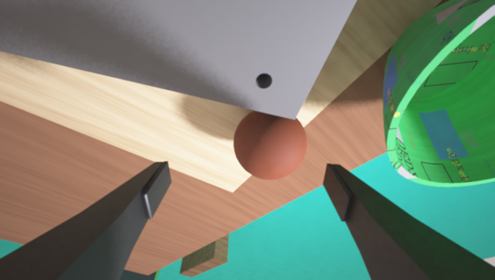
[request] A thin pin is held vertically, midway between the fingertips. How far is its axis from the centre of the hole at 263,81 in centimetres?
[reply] 3.4
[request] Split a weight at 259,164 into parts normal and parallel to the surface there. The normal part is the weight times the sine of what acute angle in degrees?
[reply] 67
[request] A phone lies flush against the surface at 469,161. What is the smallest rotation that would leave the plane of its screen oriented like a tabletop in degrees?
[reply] 68
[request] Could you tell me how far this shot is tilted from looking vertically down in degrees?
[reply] 41
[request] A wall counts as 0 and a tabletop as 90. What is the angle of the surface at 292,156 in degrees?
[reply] 55
